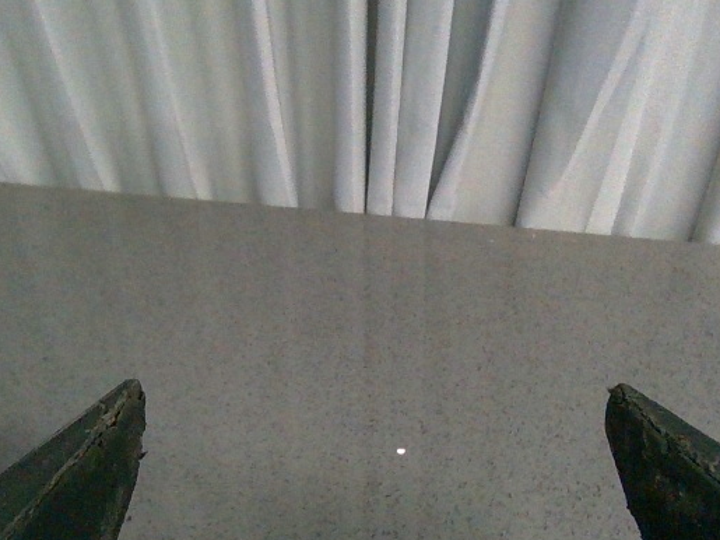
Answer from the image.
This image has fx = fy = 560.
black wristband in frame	No
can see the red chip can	No
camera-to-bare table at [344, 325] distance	50.0 cm
